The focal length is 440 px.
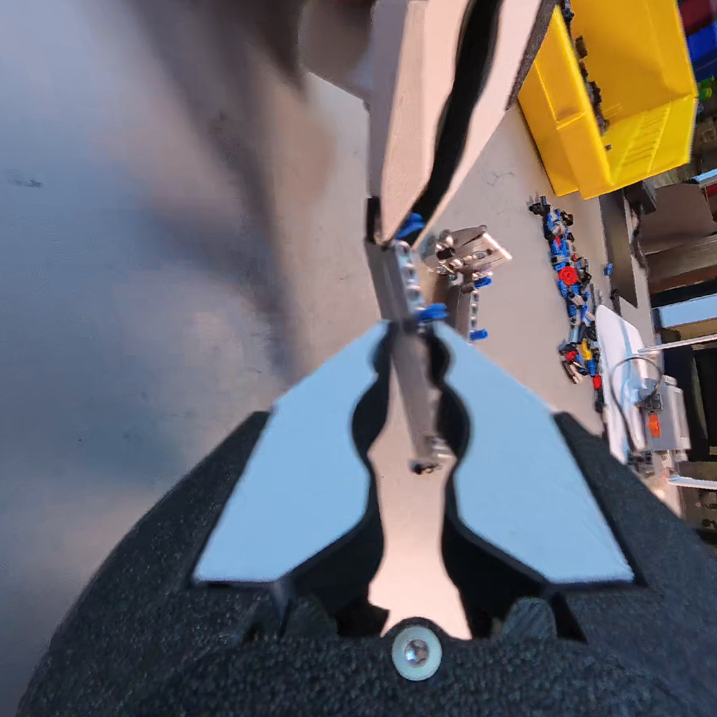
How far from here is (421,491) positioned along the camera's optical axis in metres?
0.199

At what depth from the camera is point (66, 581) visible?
0.370 feet

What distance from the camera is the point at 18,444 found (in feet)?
0.370

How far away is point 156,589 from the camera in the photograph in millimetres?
66

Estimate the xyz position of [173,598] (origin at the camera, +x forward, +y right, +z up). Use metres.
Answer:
(0.064, -0.025, -0.034)

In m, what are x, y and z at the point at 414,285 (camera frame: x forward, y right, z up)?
(0.148, 0.021, 0.024)

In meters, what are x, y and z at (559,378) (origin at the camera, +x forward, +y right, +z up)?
(0.326, 0.162, -0.016)

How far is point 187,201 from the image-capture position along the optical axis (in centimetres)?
15.2

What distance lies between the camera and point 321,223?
189mm

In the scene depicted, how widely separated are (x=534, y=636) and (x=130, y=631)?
0.053 m

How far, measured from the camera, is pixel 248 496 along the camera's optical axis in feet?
0.258

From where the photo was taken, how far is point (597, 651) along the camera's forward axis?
0.047 metres

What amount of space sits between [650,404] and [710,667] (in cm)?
43.9

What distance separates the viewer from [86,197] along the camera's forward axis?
13.3 centimetres

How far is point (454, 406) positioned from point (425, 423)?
4.5 cm
